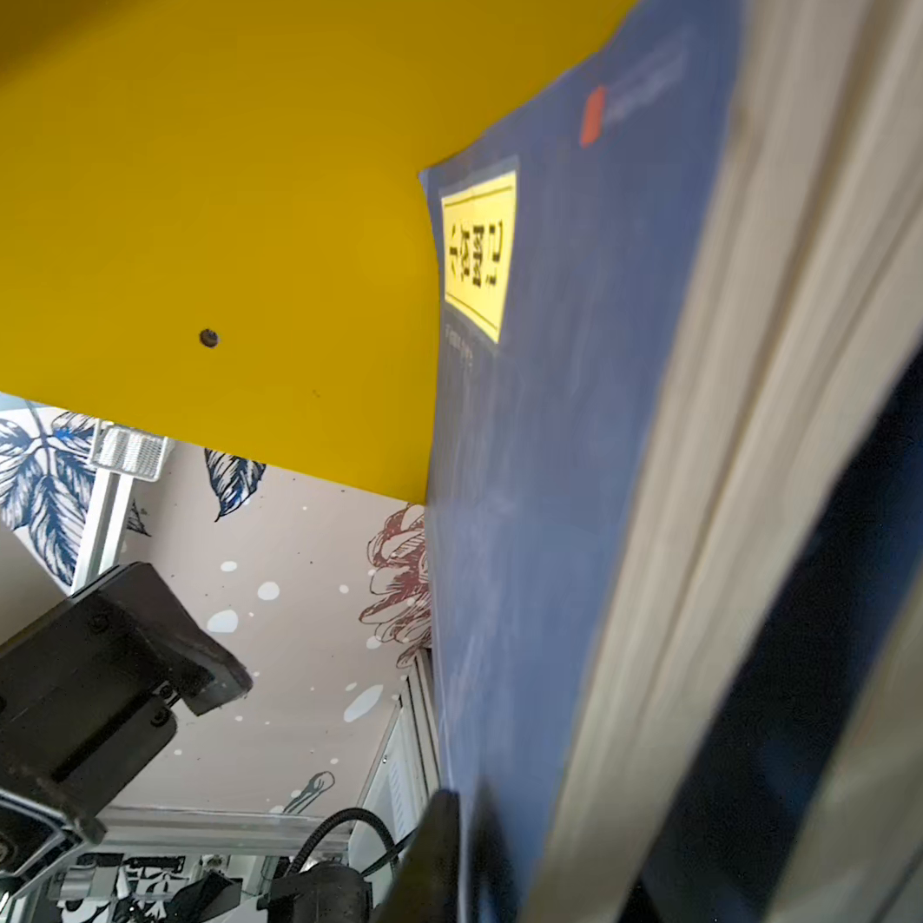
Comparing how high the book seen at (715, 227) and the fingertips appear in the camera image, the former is higher.
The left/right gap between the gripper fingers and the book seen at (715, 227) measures 17 mm right.
